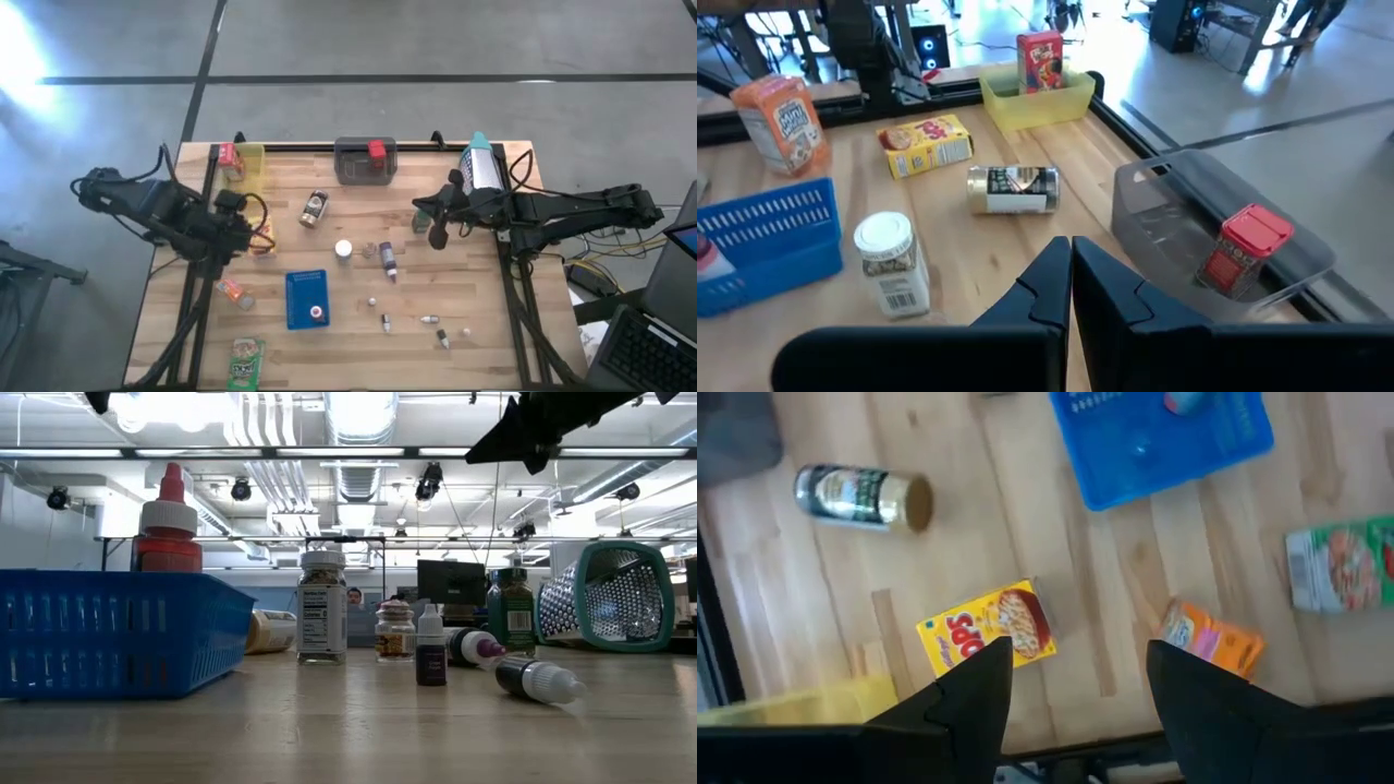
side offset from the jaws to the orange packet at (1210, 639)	9 cm right
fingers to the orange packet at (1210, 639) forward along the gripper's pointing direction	10 cm
